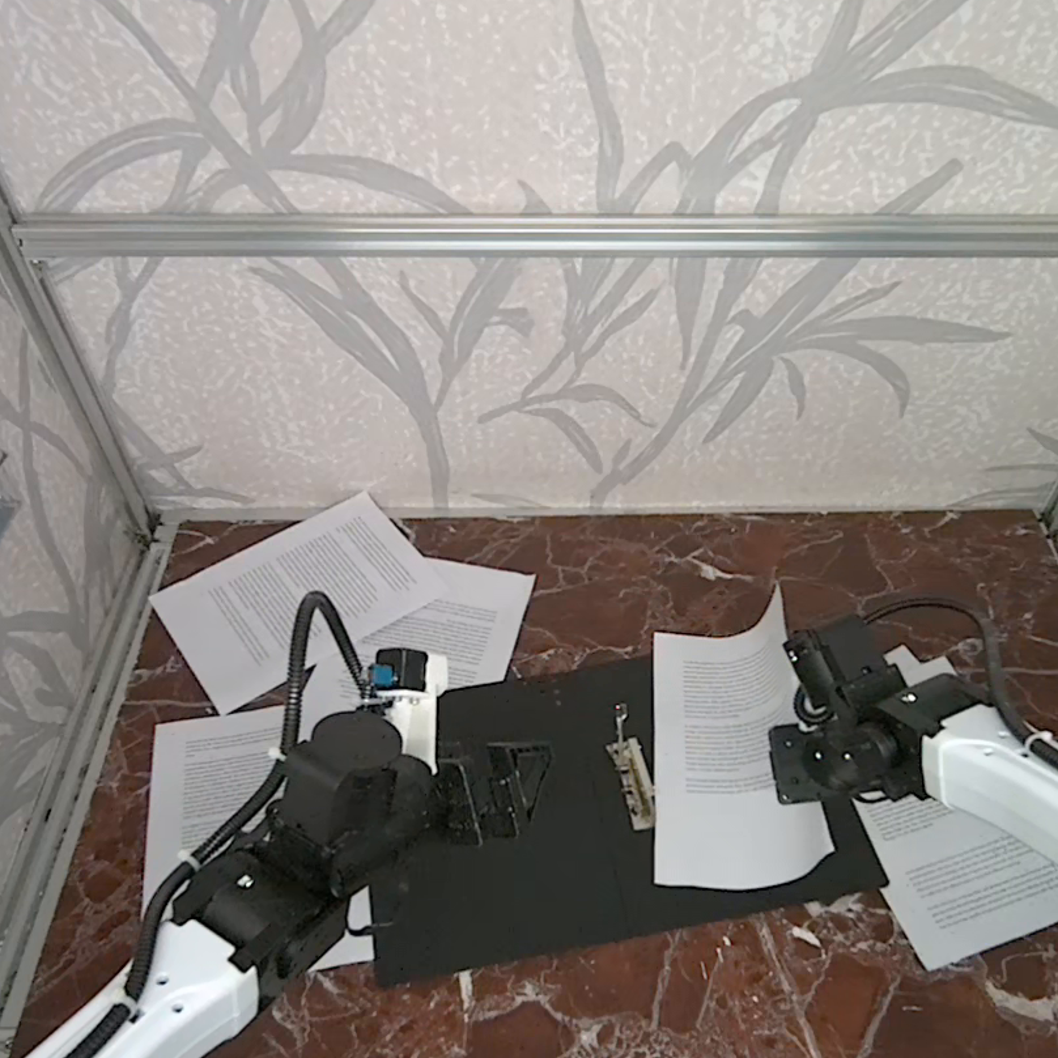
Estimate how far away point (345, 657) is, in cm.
68.1
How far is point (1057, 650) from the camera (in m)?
1.110
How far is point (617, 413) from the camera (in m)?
1.166
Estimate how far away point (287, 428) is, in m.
1.173
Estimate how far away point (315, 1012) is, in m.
0.853
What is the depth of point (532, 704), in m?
1.067
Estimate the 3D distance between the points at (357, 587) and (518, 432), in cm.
27.4
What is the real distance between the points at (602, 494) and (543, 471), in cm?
8.7
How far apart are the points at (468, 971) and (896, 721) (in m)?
0.464
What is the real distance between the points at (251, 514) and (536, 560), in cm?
38.7
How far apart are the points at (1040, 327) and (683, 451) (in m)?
0.423
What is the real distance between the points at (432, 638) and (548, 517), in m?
0.234
